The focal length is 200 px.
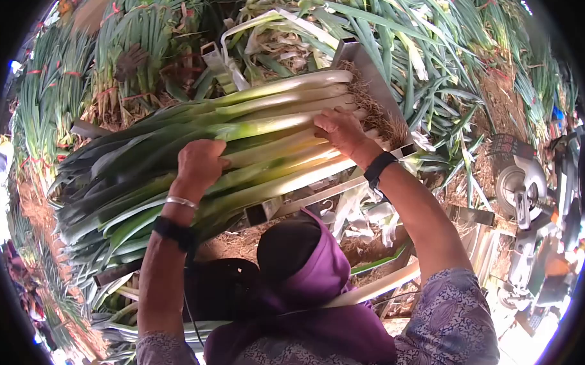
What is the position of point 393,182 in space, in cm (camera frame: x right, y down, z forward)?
(15.7, 0.0, 27.9)

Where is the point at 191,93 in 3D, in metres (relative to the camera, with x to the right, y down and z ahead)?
(-0.409, -0.357, 0.663)

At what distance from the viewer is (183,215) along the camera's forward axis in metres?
0.242

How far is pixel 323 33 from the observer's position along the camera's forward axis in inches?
21.18

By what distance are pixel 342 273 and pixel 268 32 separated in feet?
2.704

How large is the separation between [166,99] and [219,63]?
1.636ft

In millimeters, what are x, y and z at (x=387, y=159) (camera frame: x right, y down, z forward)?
(156, -38, 298)

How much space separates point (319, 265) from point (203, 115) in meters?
0.364

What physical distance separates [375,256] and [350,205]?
0.258 metres

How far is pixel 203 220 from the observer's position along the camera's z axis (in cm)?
32.4

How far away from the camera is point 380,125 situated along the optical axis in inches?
15.73

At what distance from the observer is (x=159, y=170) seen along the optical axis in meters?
0.324

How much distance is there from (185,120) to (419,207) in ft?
1.534

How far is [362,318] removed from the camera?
0.208 meters

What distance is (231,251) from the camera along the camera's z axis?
0.681 metres

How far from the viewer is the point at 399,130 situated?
1.148ft

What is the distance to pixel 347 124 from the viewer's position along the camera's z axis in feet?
1.136

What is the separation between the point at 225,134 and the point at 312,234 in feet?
0.814
